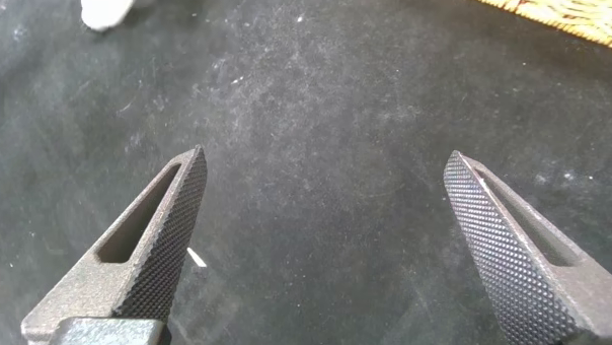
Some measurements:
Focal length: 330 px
Input: ok so pixel (x=536, y=200) and pixel (x=404, y=79), which one is further away from the camera in this shot
Answer in JSON.
Output: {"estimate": "pixel (x=404, y=79)"}
Input: How far is pixel (x=160, y=116) from where the picture was taken, in centimeters? Answer in JSON.
Output: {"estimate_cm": 29.8}
Input: How much is the distance from pixel (x=596, y=56) to pixel (x=404, y=79), in centimeters? Answer in JSON.
Output: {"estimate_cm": 11.0}
Input: Pixel (x=536, y=200) to pixel (x=160, y=116), how far, in centimeters? Answer in JSON.
Output: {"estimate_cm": 29.4}
Input: distance camera pixel (x=51, y=278)
Answer in centimeters. Answer in JSON.
Output: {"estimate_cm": 28.8}
Input: What's farther from the viewpoint: pixel (x=167, y=30) or pixel (x=596, y=56)? Answer in JSON.
Output: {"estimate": "pixel (x=167, y=30)"}
